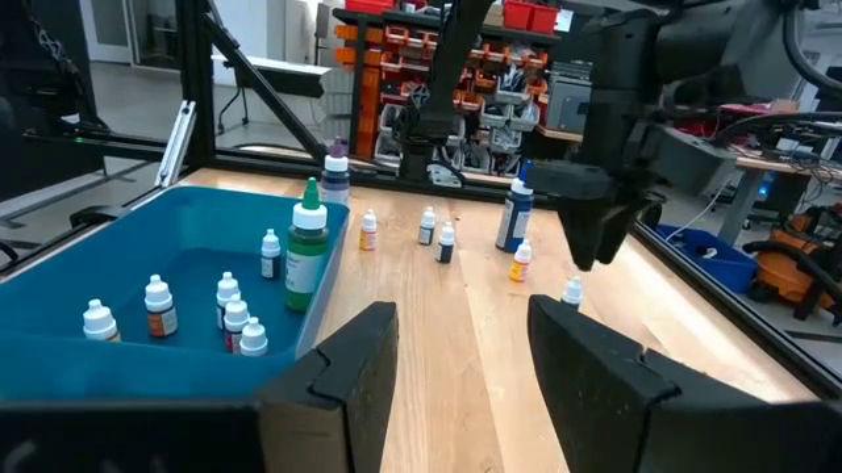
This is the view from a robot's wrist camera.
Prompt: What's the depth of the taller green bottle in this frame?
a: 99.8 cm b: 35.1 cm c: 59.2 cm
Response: b

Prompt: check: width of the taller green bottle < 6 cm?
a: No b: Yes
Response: b

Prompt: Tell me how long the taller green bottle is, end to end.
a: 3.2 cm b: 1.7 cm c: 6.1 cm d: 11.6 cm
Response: d

